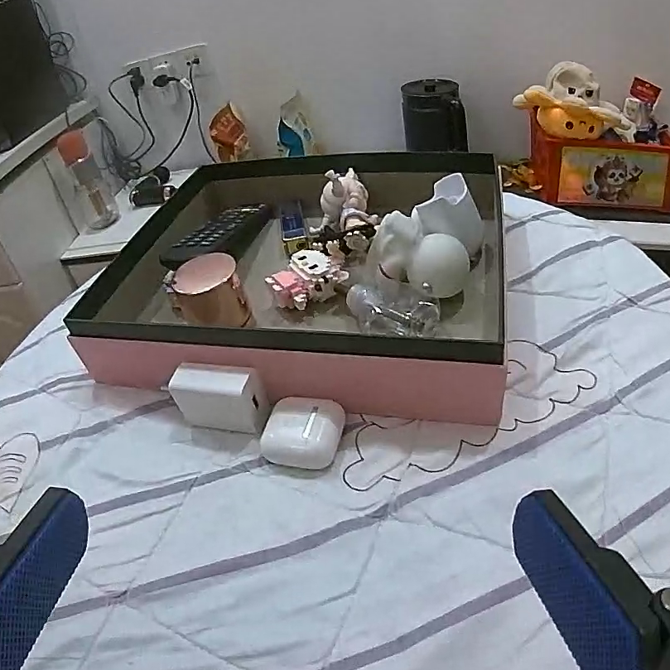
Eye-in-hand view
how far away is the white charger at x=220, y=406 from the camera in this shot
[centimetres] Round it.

29 cm

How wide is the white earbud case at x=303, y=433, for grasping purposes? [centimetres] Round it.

4 cm

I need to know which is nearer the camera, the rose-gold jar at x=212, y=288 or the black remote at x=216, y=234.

the rose-gold jar

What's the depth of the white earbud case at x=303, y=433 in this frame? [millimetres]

272 mm

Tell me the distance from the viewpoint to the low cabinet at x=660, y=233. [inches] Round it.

33 in

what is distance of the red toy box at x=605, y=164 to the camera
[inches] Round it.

34 in

